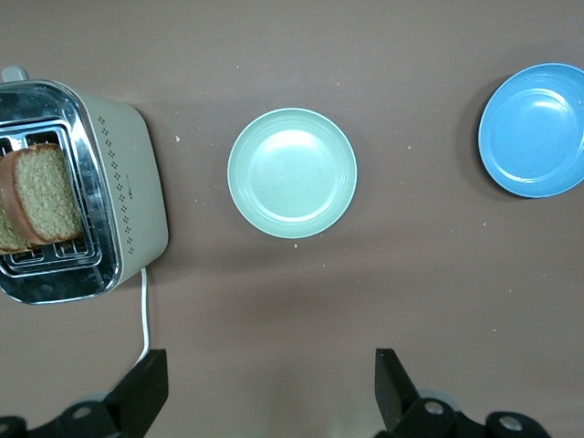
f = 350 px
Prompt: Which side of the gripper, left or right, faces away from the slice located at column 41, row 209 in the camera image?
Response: Right.

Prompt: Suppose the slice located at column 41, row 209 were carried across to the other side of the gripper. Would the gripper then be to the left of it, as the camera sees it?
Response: Yes.

